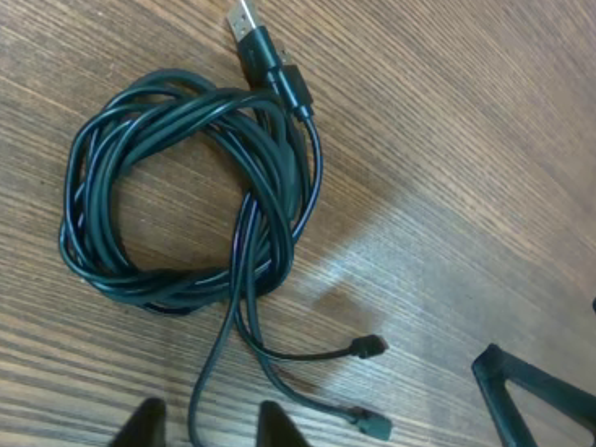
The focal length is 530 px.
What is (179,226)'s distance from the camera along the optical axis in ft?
0.682

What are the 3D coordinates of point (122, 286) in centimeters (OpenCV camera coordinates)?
(-6.4, 2.3, 18.3)

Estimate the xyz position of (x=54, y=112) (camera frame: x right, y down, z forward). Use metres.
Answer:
(-0.084, -0.038, 0.173)

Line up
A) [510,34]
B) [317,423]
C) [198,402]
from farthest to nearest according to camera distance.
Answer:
[510,34], [317,423], [198,402]

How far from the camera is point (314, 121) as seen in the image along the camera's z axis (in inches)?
9.32

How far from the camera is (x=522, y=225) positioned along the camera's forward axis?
1.117 feet

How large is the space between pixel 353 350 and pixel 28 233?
0.152 m

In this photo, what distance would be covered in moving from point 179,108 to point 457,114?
166 mm

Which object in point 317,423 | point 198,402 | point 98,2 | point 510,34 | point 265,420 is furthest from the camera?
point 510,34

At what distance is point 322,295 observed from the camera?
0.850 ft

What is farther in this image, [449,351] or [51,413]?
[449,351]

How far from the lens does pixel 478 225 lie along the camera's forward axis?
1.039 feet

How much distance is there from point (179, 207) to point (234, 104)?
0.160 feet

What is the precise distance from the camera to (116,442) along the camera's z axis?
70 millimetres

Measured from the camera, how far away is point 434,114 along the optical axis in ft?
0.917

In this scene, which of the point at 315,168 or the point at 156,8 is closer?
the point at 156,8

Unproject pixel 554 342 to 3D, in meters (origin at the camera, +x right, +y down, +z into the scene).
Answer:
(0.175, 0.083, 0.390)

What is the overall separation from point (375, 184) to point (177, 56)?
0.117m

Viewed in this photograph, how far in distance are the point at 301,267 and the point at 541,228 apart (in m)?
0.182

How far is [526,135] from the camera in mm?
326

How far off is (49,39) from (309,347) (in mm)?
177

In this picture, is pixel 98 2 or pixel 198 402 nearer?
pixel 98 2

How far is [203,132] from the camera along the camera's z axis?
0.191 m
